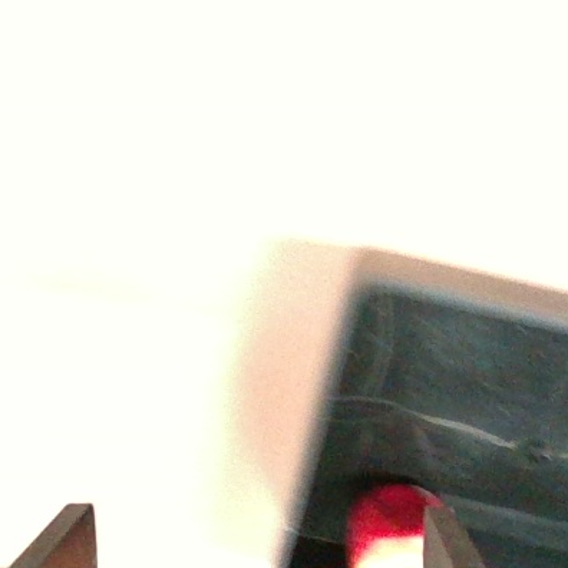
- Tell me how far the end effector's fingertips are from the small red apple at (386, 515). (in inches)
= 8.4
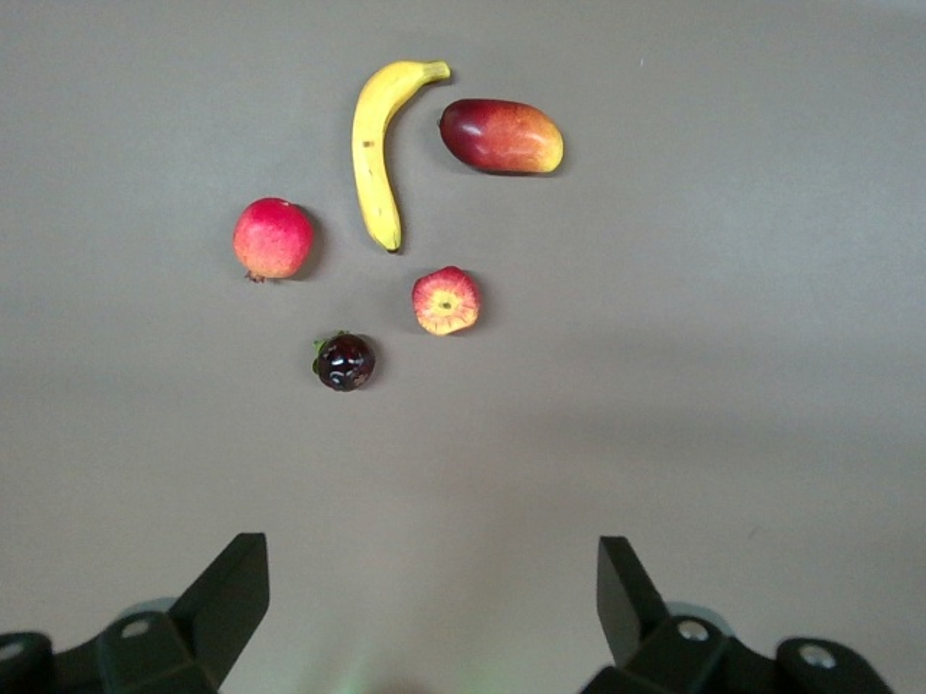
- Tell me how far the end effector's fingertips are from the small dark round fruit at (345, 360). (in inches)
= 16.9
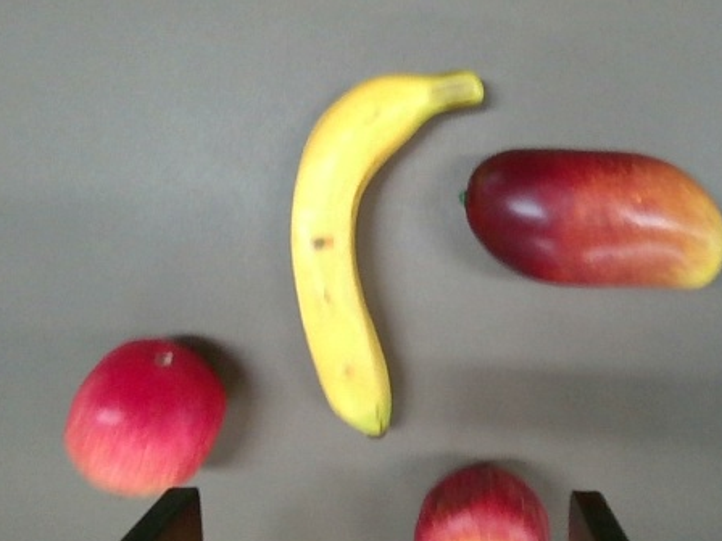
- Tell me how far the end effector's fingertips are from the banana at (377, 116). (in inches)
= 7.9
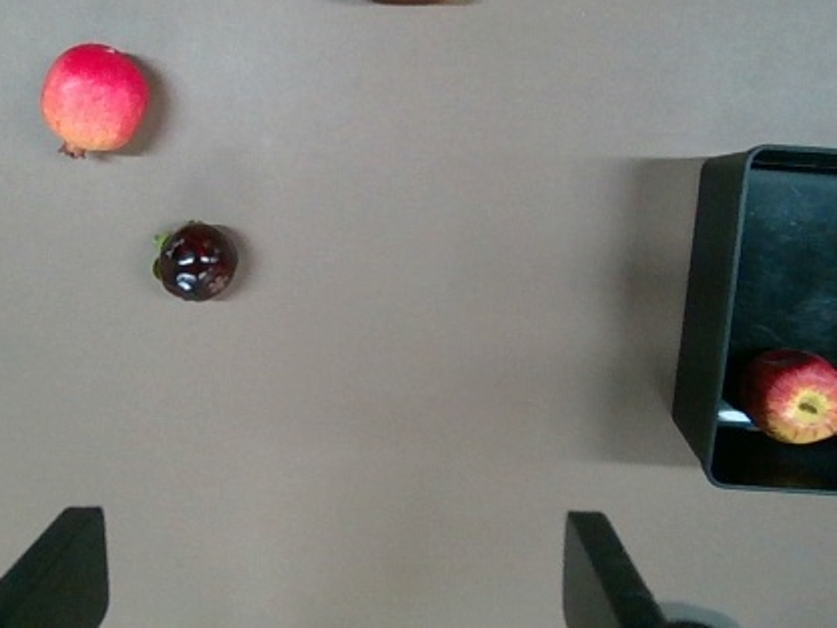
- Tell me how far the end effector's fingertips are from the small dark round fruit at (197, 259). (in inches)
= 17.6
